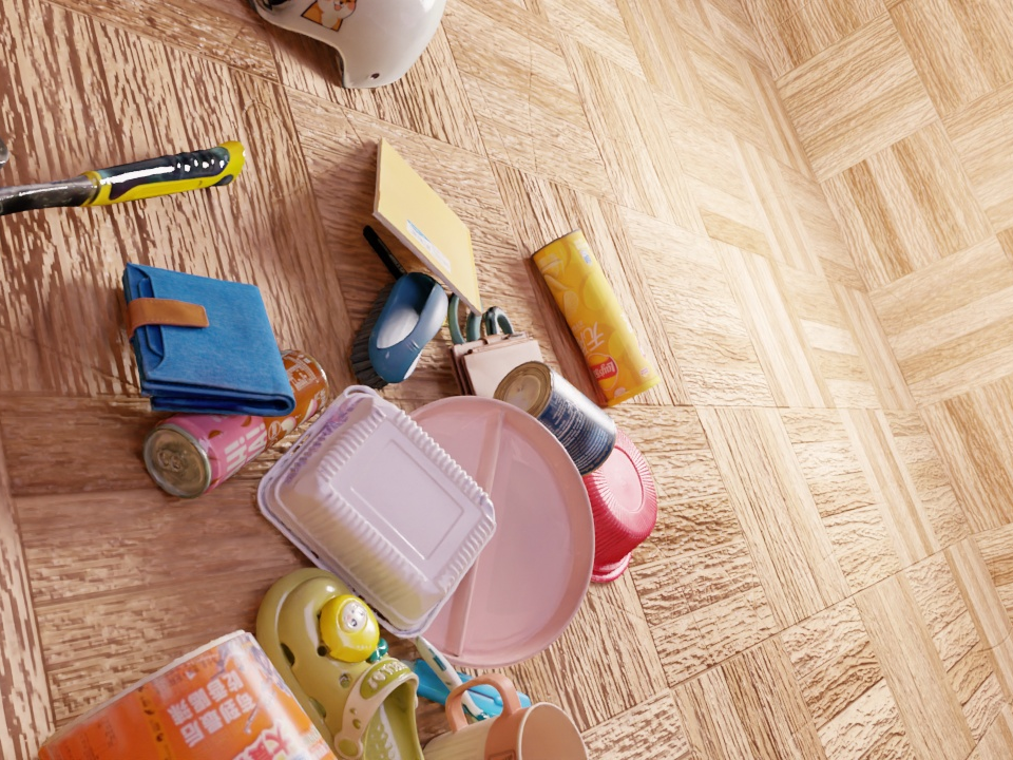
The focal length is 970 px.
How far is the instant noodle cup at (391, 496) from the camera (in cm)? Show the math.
Edge pixels: (302, 435), (461, 581)
Actual size parallel to the image plane ≈ 16.5 cm
Size in pixels = √((461 − 302)² + (581 − 435)²) = 216 px
Distance from the camera = focal length × actual size ÷ size in pixels = 970 × 16.5 ÷ 216 = 74.1 cm
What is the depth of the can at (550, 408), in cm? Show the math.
Edge pixels: (509, 371), (607, 458)
Actual size parallel to the image plane ≈ 12.7 cm
Size in pixels = √((607 − 509)² + (458 − 371)²) = 131 px
Distance from the camera = focal length × actual size ÷ size in pixels = 970 × 12.7 ÷ 131 = 94.0 cm
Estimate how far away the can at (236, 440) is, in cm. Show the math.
Edge pixels: (149, 475), (326, 374)
Actual size parallel to the image plane ≈ 14.7 cm
Size in pixels = √((326 − 149)² + (475 − 374)²) = 204 px
Distance from the camera = focal length × actual size ÷ size in pixels = 970 × 14.7 ÷ 204 = 69.9 cm
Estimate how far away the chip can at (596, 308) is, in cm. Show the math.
Edge pixels: (556, 238), (636, 396)
Actual size parallel to the image plane ≈ 21.6 cm
Size in pixels = √((636 − 556)² + (396 − 238)²) = 177 px
Distance from the camera = focal length × actual size ÷ size in pixels = 970 × 21.6 ÷ 177 = 118.4 cm
